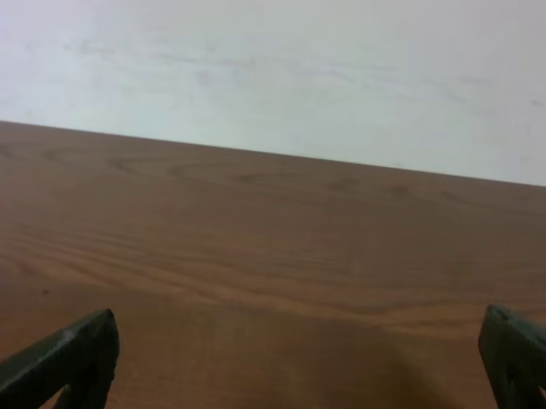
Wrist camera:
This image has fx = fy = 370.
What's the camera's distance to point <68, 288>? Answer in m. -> 0.337 metres
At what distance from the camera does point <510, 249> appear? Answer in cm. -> 41.4 centimetres
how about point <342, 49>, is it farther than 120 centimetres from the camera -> no
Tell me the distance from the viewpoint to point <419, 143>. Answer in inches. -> 22.0 inches
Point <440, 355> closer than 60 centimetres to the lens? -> yes
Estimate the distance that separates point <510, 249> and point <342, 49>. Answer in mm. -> 343 millimetres
